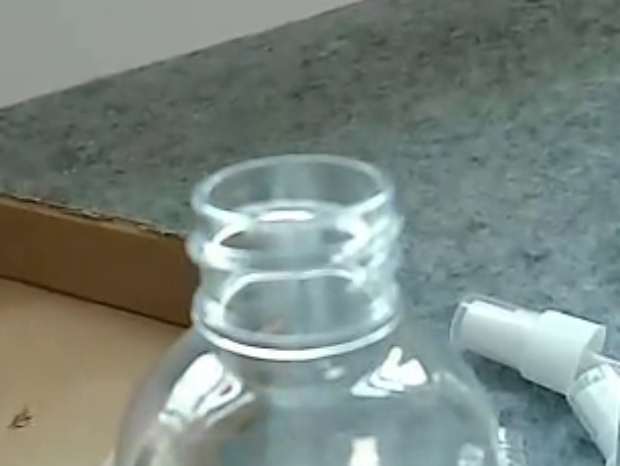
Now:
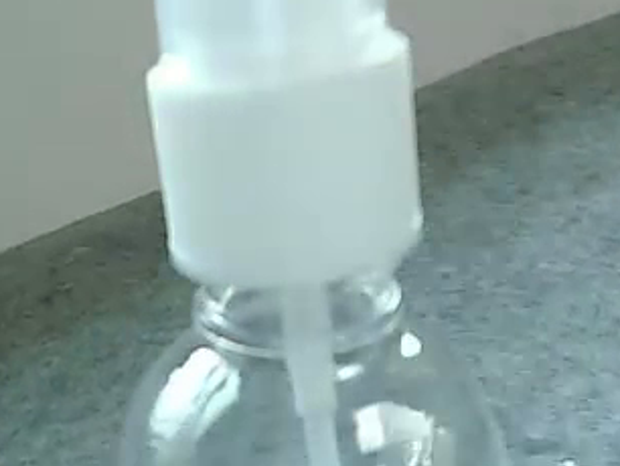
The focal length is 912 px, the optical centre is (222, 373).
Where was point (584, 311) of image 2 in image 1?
out of view
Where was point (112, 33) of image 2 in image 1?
out of view
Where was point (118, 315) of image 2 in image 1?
[370, 120]
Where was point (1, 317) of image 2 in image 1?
[247, 107]
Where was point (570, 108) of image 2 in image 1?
out of view
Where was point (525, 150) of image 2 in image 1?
out of view
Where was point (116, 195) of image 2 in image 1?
out of view
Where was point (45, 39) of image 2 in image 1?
out of view
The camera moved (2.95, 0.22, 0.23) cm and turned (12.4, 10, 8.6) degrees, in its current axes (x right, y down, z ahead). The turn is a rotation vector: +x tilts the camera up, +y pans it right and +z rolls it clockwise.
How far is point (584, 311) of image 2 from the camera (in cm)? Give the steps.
Match in image 1: out of view, so can't triangulate
Depth ≈ 34.6 cm
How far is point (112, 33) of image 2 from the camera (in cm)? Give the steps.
Match in image 1: out of view, so can't triangulate
Depth ≈ 44.1 cm
